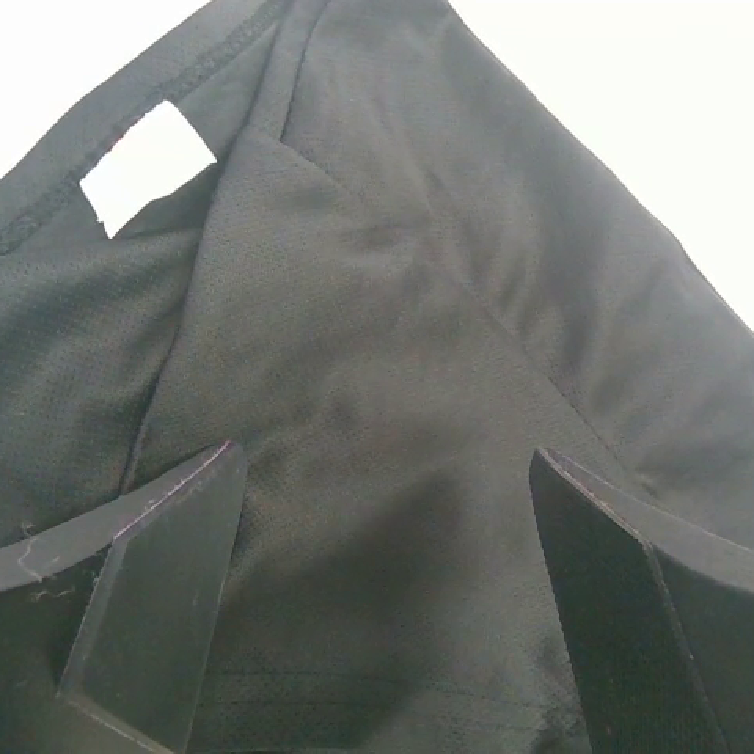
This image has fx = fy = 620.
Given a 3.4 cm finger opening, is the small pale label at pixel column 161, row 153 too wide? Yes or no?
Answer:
no
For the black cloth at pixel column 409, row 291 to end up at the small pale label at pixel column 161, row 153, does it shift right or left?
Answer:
left
